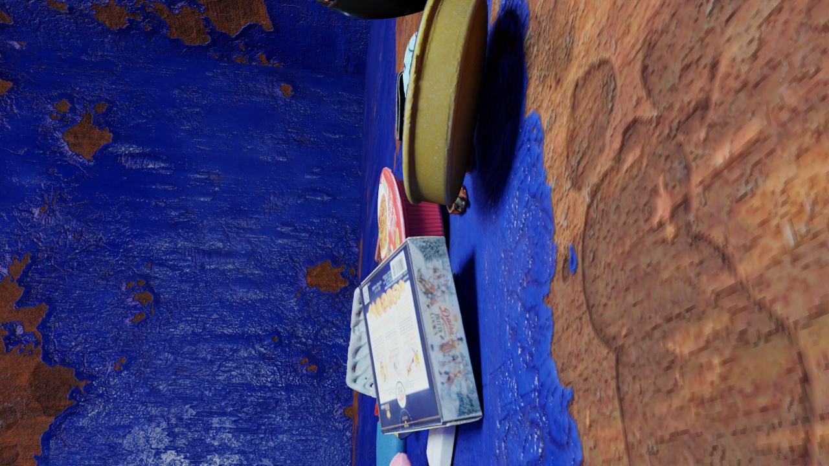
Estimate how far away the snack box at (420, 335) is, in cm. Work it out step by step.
Edge pixels: (408, 237), (443, 426)
True span ≈ 20.7 cm
Apparent span = √((443 - 408)² + (426 - 237)²) = 192 px
Focal length ≈ 590 px
Depth = focal length × true span / apparent span = 590 × 20.7 / 192 = 63.6 cm
